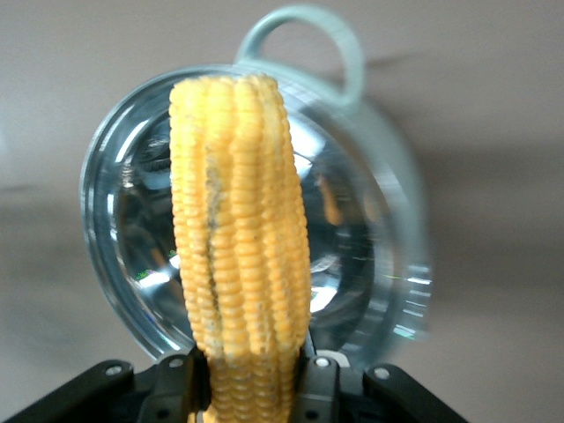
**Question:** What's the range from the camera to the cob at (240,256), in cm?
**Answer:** I'd say 11.4 cm.

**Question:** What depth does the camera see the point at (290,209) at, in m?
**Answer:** Somewhere near 0.120 m.

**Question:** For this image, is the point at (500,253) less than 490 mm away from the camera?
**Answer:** Yes.

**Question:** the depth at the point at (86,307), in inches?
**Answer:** The camera is 19.6 in from the point at (86,307).

